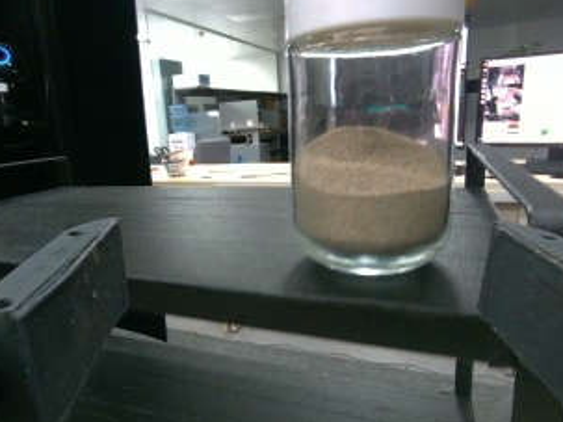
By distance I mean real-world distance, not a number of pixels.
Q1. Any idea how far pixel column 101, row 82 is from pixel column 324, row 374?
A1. 112.5 cm.

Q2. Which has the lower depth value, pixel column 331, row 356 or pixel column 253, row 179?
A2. Pixel column 331, row 356.

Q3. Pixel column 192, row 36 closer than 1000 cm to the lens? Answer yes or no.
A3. Yes.

